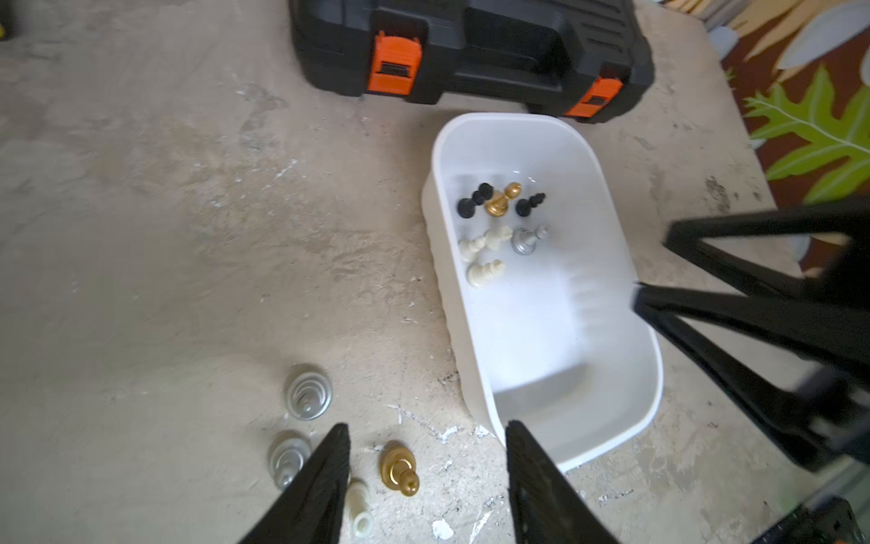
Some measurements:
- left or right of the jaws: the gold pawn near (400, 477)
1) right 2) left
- 2) left
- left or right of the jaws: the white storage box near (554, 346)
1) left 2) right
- 2) right
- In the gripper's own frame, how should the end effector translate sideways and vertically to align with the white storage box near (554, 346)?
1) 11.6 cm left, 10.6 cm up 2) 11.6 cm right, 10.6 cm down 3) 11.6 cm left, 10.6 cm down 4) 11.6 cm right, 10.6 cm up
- 2) 11.6 cm right, 10.6 cm down
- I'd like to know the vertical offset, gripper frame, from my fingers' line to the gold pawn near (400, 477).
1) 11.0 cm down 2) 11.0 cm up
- 1) 11.0 cm down
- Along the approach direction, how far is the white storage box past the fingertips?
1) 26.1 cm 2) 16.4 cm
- 2) 16.4 cm
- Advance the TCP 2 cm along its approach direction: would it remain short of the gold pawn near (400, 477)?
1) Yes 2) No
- 1) Yes
